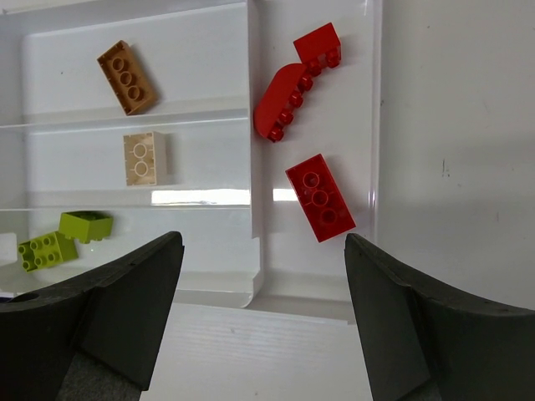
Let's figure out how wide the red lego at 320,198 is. Around 3.1 cm.
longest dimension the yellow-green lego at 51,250 Around 5.1 cm.
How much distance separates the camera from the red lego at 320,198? Around 26.0 cm.
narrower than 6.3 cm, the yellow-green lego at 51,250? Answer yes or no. Yes.
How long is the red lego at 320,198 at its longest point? Around 6.2 cm.
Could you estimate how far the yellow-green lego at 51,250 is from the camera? Around 31.7 cm.
